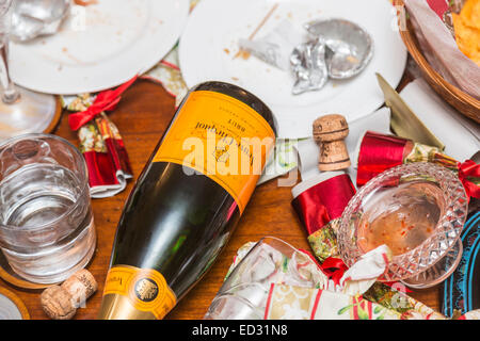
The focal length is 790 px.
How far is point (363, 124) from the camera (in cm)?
73.3
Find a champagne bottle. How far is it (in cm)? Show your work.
Pixel: (187, 199)
Opposite edges: (123, 319), (244, 91)
Size in the image = sqrt((244 - 123)^2 + (319 - 91)^2) = 258 px
True size ≈ 21.2 cm
Distance = focal length * true size / size in the image = 790 * 21.2 / 258 = 64.9 cm
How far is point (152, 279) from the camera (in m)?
0.623
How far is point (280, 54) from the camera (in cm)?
79.5
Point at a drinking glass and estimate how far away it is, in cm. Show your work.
Pixel: (409, 223)
Opposite edges: (338, 237), (467, 210)
Size in the image = sqrt((467 - 338)^2 + (237 - 210)^2) = 132 px
True size ≈ 10.9 cm
Distance = focal length * true size / size in the image = 790 * 10.9 / 132 = 65.2 cm
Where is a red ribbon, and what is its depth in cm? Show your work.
Pixel: (99, 106)
Opposite edges: (70, 126), (137, 78)
Size in the image = sqrt((137 - 70)^2 + (126 - 78)^2) = 82 px
True size ≈ 7.9 cm
Distance = focal length * true size / size in the image = 790 * 7.9 / 82 = 76.1 cm
